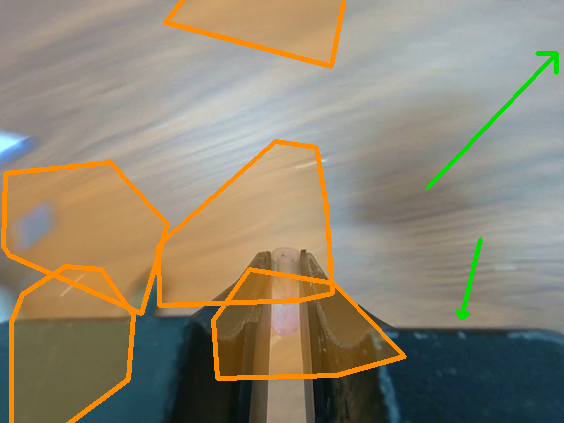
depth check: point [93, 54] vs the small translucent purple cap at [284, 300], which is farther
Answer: Point [93, 54], by depth.
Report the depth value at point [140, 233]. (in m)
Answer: Maybe 0.284 m.
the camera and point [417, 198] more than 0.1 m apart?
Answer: yep
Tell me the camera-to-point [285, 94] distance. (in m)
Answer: 0.204 m from the camera.
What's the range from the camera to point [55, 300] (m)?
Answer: The depth is 0.362 m.
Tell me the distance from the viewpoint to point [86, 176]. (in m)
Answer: 0.289 m from the camera.
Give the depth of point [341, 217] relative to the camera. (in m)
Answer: Estimated at 0.213 m.
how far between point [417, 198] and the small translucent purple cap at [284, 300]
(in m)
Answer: Estimated: 0.097 m.
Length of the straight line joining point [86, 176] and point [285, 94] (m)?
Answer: Looks like 0.193 m.
